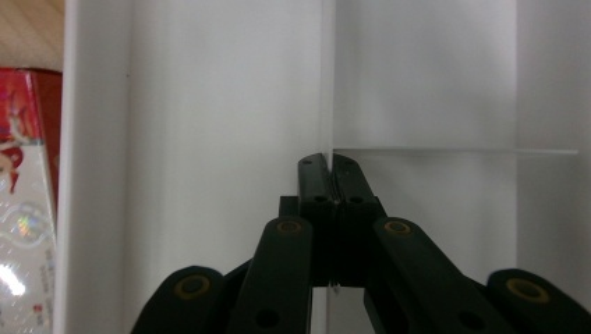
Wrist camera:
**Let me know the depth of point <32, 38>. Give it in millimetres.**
126mm

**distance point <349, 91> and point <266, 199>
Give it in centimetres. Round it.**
6cm

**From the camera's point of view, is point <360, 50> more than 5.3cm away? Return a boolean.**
true

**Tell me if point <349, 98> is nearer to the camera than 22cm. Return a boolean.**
true

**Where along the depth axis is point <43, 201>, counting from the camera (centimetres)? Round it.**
11cm

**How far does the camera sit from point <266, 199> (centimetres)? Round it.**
14cm

